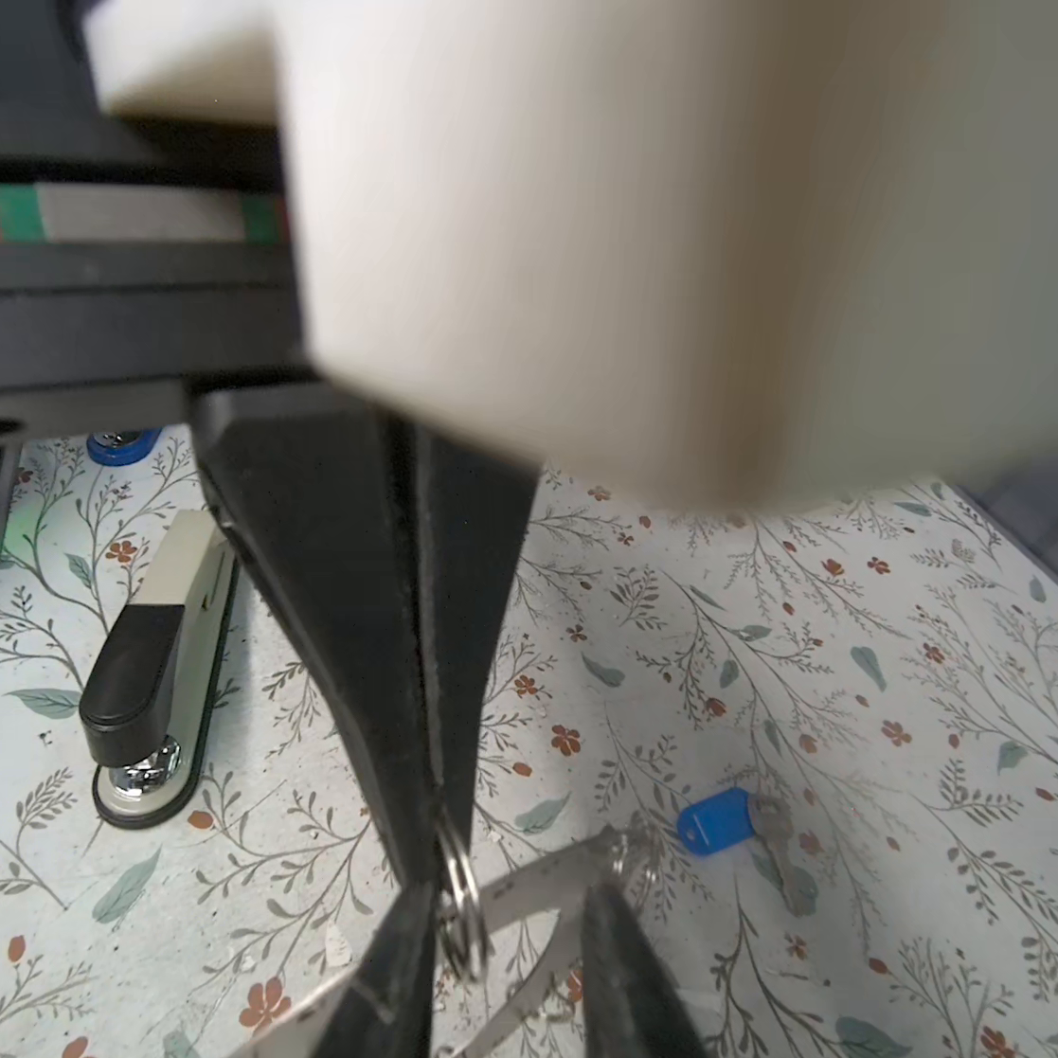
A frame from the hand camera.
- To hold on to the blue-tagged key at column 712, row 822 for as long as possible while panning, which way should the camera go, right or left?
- right
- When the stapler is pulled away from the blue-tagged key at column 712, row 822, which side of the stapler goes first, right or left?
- left
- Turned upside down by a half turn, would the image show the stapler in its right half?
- yes
